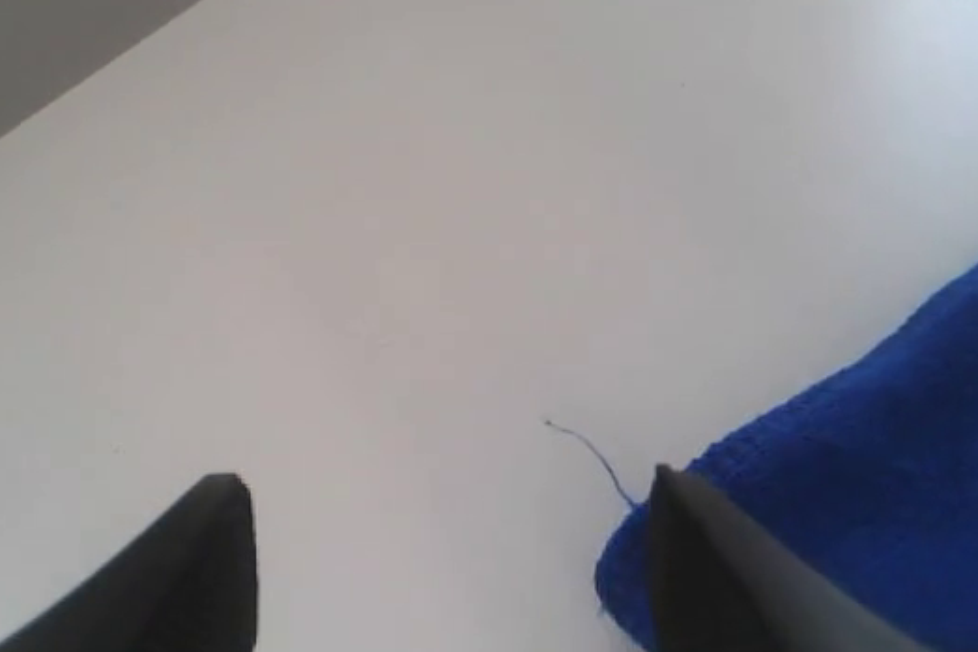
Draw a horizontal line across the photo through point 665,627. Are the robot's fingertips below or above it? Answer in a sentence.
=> The robot's fingertips appear above point 665,627 in the photo.
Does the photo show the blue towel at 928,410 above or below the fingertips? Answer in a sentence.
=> In the photo, the blue towel at 928,410 is above the fingertips.
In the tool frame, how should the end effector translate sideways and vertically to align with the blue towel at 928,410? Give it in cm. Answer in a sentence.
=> The in-plane displacement from the gripper axis to the blue towel at 928,410 amounts to 10.4 cm right and 2.2 cm down.
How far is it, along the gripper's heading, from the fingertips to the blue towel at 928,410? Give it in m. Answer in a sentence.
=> The approach-axis offset between the TCP and the blue towel at 928,410 is 0.078 m.
